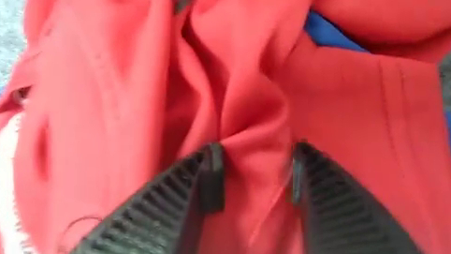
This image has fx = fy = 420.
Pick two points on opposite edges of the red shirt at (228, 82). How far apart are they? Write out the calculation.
Real span ≈ 15.7 cm
Opposite edges: (9, 82), (439, 82)
Span in pixels = 439 - 9 = 430 px
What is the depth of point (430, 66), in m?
0.130
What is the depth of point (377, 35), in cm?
13.8
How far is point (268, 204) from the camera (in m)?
0.124
